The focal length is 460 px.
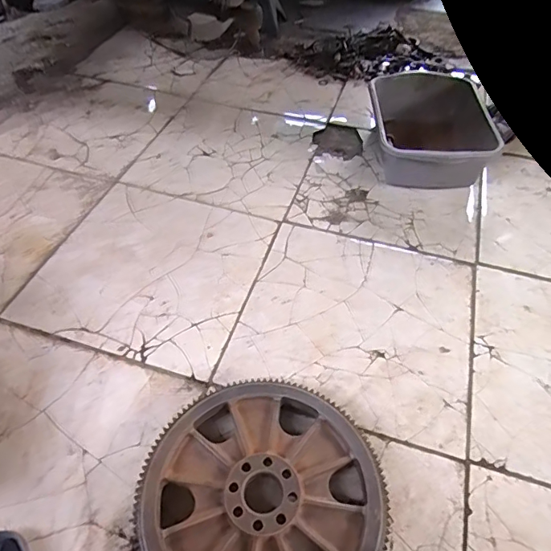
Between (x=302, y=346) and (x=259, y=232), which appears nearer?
(x=302, y=346)

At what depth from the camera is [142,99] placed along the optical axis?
1.27m

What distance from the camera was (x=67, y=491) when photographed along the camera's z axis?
631 mm

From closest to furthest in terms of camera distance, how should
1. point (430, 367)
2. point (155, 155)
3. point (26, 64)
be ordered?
point (430, 367) → point (155, 155) → point (26, 64)

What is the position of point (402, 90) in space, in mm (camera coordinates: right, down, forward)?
(322, -468, 1152)

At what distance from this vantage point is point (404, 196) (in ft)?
3.39

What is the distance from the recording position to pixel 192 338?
0.80m

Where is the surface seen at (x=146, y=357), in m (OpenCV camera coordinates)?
(-0.218, 0.139, 0.770)

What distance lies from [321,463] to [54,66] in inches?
55.01

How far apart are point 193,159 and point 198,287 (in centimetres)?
41.0

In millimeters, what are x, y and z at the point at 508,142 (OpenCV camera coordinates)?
(581, -331, 1134)

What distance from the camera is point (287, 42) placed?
1491 mm

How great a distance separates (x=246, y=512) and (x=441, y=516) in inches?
10.44

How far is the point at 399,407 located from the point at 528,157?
736mm

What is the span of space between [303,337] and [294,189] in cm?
39.9

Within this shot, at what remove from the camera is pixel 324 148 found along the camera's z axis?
1166 millimetres

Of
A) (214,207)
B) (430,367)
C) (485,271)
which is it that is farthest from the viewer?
(214,207)

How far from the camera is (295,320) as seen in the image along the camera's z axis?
82.3 cm

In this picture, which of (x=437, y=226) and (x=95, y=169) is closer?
(x=437, y=226)

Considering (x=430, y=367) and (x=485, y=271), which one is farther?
(x=485, y=271)

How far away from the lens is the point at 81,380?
742mm

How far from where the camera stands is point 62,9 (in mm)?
1538

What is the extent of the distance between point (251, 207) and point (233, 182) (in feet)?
0.32
